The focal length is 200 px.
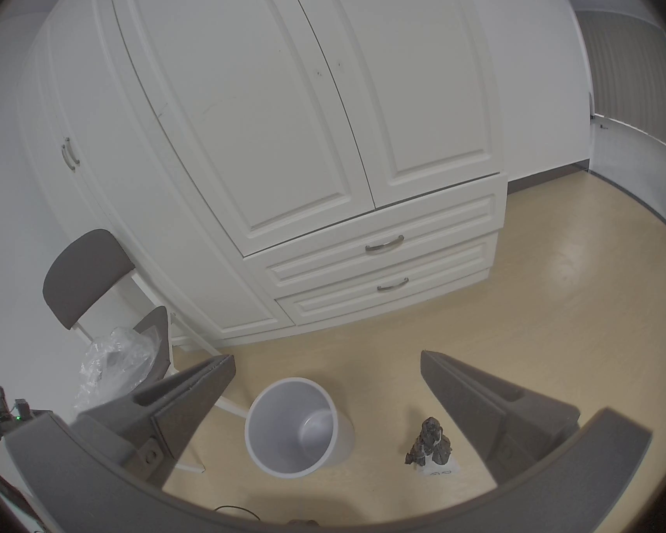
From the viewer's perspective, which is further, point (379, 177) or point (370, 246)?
point (370, 246)

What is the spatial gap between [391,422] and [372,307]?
15.48 inches

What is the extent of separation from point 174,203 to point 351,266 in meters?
0.533

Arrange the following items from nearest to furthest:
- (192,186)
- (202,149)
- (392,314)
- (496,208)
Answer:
(202,149), (192,186), (496,208), (392,314)

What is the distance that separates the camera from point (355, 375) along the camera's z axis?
64.4 centimetres

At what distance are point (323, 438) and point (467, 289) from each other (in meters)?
0.736

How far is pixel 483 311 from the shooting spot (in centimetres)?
62.8

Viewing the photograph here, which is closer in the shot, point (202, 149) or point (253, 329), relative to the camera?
point (202, 149)

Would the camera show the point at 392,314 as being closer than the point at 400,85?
No

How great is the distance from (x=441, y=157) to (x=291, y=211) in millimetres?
396

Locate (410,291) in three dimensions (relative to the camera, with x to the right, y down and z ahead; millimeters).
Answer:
(279, 91, 700)

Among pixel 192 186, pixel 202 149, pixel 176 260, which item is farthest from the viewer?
pixel 176 260

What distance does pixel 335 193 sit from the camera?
0.467 meters

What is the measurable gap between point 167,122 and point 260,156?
9.95 inches

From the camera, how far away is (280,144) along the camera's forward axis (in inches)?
15.16

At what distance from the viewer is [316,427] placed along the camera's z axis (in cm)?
53.7

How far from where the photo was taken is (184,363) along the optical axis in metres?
0.904

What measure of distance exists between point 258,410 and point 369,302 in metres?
0.493

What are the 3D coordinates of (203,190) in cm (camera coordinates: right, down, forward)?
(-32.3, -18.8, 42.9)

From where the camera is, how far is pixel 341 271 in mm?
602

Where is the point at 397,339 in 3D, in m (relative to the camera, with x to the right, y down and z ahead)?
(0.230, 0.260, 0.689)

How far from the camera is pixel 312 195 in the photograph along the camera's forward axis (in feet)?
1.532

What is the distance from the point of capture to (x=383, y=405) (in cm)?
53.7
